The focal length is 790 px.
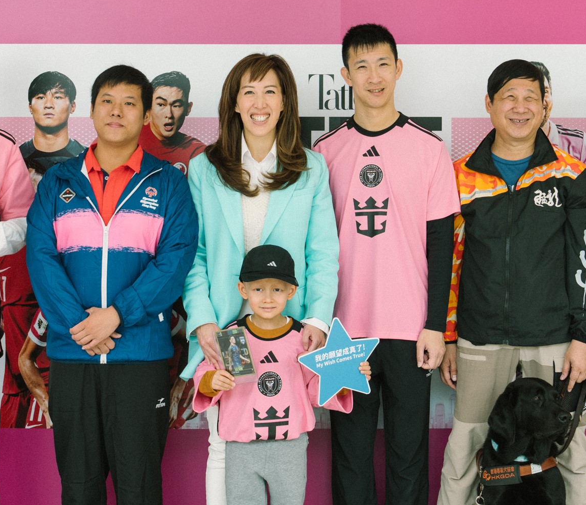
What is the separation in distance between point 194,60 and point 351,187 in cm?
82

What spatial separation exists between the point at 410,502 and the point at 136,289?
117cm

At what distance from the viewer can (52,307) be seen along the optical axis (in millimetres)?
2485

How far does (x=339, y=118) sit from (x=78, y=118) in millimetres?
986

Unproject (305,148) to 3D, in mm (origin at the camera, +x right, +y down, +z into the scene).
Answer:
(43, -357, 2689)

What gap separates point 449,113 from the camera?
2.98 m

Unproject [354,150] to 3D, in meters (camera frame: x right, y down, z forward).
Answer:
(0.21, -0.35, 2.71)

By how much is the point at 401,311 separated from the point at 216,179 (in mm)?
756

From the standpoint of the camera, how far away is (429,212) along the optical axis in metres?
2.65

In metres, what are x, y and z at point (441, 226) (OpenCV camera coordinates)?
(0.50, -0.09, 2.64)

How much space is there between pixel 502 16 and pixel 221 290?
1.50 meters

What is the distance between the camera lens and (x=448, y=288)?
2643 mm

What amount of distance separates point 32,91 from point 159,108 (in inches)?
18.8

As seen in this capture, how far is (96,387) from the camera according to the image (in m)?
2.51

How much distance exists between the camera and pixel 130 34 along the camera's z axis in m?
2.98

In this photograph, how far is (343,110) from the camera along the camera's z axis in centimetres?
298

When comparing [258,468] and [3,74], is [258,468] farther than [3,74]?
No

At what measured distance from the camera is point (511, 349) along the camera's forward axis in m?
2.63

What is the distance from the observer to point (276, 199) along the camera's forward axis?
2558mm
